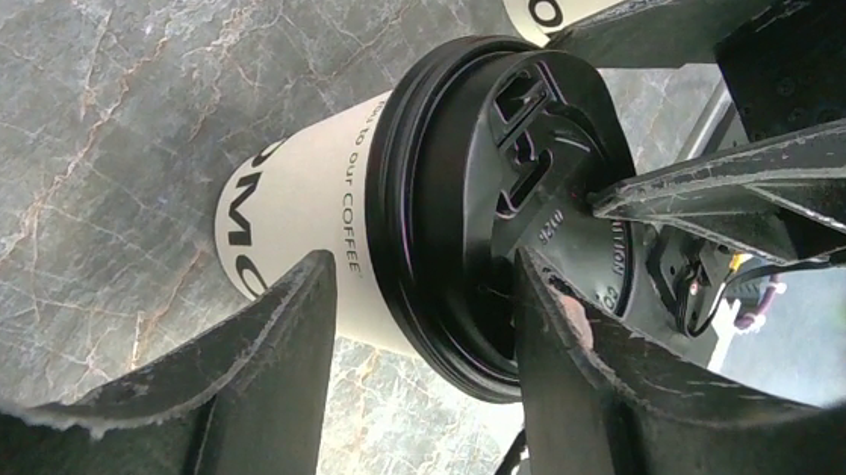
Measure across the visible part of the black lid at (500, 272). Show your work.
Actual size ~ 8.3 cm
Edge pixels: (496, 38), (503, 401)
Size in the image = sqrt((503 - 496)**2 + (401 - 38)**2) = 363 px
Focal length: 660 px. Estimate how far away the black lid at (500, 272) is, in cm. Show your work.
Distance = focal length * actual size / size in the image = 660 * 8.3 / 363 = 15.1 cm
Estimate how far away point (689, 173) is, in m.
0.16
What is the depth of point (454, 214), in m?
0.13
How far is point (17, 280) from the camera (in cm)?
18.4
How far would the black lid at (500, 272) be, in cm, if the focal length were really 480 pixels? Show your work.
Distance = focal length * actual size / size in the image = 480 * 8.3 / 363 = 11.0 cm
